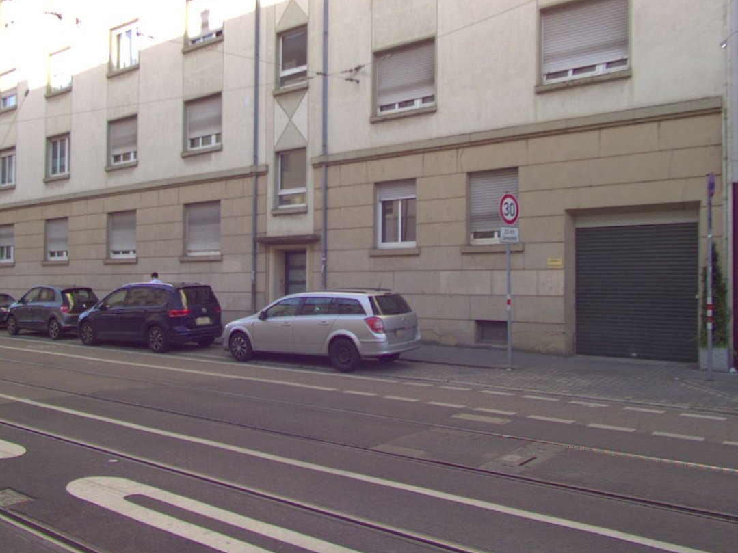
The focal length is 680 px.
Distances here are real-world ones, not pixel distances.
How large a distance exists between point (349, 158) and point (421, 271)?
11.3ft

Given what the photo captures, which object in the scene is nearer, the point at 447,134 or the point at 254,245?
the point at 447,134

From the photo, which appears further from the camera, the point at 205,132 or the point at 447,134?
the point at 205,132

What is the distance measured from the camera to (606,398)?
10482 millimetres

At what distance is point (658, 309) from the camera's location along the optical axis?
14.0m

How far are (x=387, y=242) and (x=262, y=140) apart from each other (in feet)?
15.9

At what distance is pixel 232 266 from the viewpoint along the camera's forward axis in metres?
19.8

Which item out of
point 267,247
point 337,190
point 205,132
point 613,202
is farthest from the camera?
point 205,132

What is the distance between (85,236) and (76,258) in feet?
3.06

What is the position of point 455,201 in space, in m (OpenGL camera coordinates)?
(1.92, 1.67, -15.95)

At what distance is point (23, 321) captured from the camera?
63.4ft

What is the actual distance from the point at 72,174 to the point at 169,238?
6.24m

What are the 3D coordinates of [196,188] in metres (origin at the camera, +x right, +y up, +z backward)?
(-5.35, 2.66, -20.67)

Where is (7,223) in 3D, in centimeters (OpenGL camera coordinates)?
(-1531, 218, -2721)

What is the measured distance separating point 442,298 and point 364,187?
343 centimetres

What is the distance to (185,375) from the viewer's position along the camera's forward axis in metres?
11.1

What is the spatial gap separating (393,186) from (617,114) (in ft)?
17.3

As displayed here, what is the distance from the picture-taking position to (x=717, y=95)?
517 inches

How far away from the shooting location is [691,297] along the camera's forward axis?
45.3ft

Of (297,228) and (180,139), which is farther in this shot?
(180,139)

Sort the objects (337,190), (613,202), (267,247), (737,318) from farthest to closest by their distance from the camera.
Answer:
(267,247) > (337,190) > (613,202) > (737,318)

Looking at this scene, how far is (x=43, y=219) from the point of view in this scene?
84.2 ft

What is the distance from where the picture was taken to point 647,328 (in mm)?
14154
